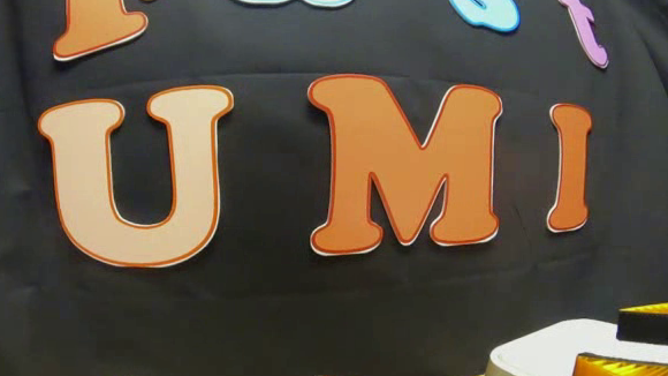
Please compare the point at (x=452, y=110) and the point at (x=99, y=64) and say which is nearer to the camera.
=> point at (x=99, y=64)
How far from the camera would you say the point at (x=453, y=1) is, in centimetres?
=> 68.5
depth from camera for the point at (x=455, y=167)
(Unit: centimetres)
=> 66.1
